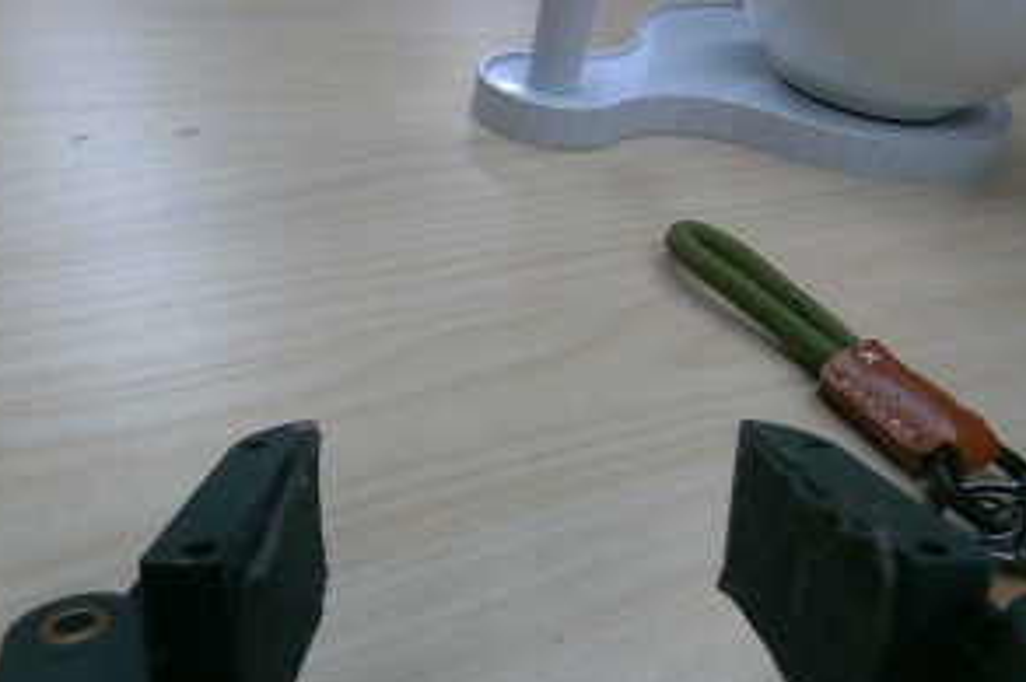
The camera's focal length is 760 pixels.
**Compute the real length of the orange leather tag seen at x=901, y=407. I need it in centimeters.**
3.9

